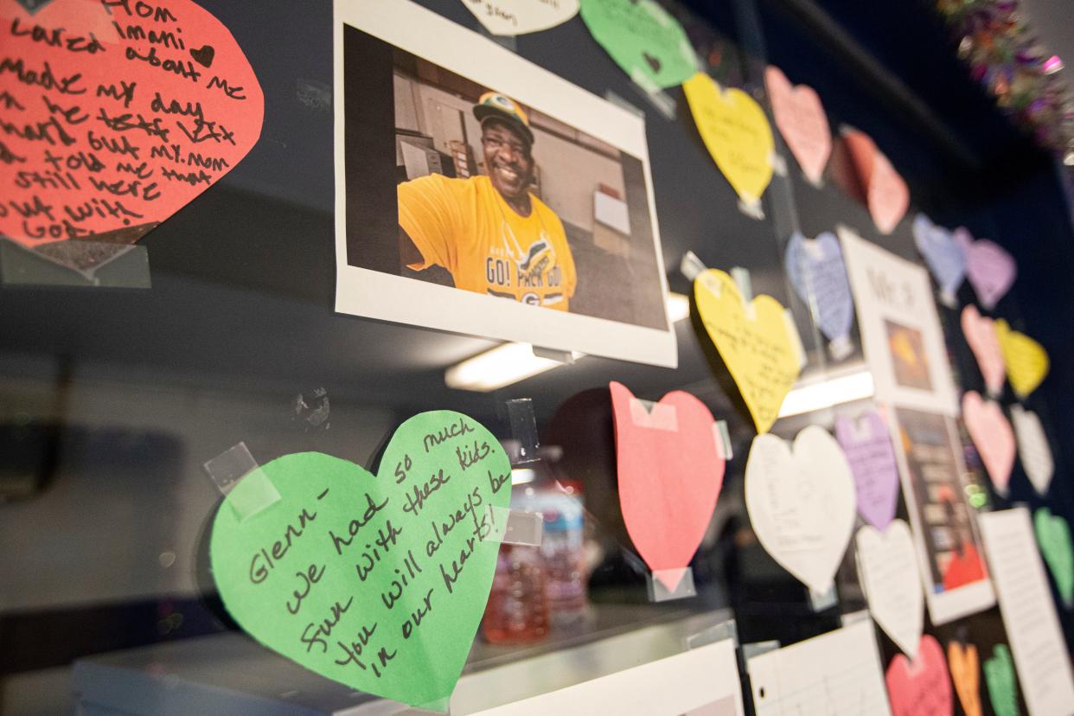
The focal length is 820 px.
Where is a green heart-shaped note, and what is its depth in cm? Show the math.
Pixel: (371, 556)
Opposite edges: (238, 621), (510, 489)
Apparent span = sqrt((510 - 238)^2 + (621 - 489)^2) = 302 px
True span: about 19.9 cm
Distance = focal length * true span / apparent span = 820 * 19.9 / 302 = 54.0 cm
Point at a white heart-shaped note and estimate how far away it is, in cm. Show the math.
Pixel: (802, 502)
Opposite edges: (786, 443), (819, 591)
Apparent span = sqrt((819 - 786)^2 + (591 - 443)^2) = 152 px
True span: about 15.4 cm
Distance = focal length * true span / apparent span = 820 * 15.4 / 152 = 83.1 cm
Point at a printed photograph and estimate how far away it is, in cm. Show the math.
Pixel: (942, 514)
Opposite edges: (917, 410), (966, 612)
Apparent span = sqrt((966 - 917)^2 + (612 - 410)^2) = 208 px
True span: about 27.2 cm
Distance = focal length * true span / apparent span = 820 * 27.2 / 208 = 107.2 cm
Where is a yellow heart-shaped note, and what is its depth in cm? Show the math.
Pixel: (750, 343)
Opposite edges: (711, 268), (777, 414)
Apparent span = sqrt((777 - 711)^2 + (414 - 268)^2) = 160 px
True span: about 16.5 cm
Distance = focal length * true span / apparent span = 820 * 16.5 / 160 = 84.6 cm
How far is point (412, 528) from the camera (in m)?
0.562
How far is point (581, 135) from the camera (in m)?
0.755
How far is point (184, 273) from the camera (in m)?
0.522
